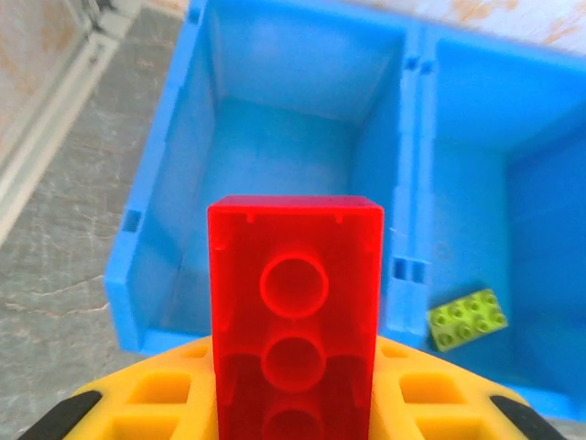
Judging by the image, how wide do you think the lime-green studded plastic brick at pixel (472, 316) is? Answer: 33 mm
